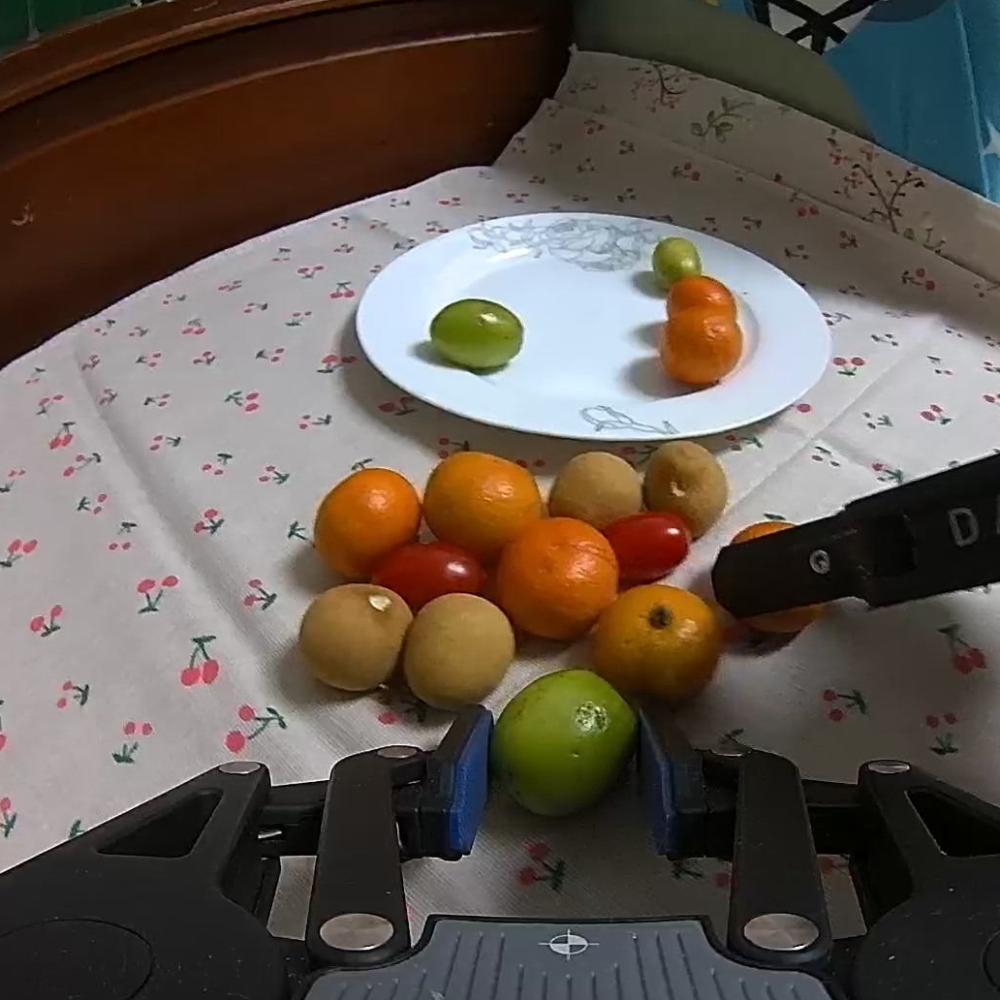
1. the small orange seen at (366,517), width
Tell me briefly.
0.033 metres wide.
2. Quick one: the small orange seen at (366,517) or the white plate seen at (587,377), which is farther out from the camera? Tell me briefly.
The white plate, I'd say.
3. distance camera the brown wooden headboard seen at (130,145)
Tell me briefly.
About 0.308 metres.
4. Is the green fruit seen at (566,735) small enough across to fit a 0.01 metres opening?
no
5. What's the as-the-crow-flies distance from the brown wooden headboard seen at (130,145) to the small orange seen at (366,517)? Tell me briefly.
Somewhere around 0.315 metres.
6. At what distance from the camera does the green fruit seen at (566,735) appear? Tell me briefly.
Depth: 0.137 metres.
